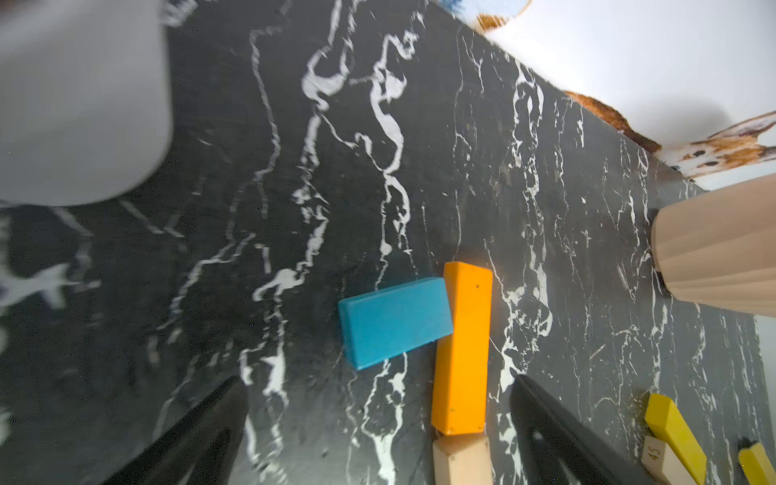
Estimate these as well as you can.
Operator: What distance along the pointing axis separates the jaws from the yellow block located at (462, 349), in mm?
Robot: 48 millimetres
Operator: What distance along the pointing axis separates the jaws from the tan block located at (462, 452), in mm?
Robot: 19 millimetres
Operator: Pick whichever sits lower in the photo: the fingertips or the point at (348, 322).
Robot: the fingertips
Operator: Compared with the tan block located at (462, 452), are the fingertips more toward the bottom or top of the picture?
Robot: top
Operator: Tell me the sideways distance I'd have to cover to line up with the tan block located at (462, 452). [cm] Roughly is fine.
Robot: 4 centimetres to the right
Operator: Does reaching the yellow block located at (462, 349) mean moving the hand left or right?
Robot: right
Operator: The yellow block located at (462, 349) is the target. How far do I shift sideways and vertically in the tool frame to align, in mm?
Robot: 47 millimetres to the right / 36 millimetres down
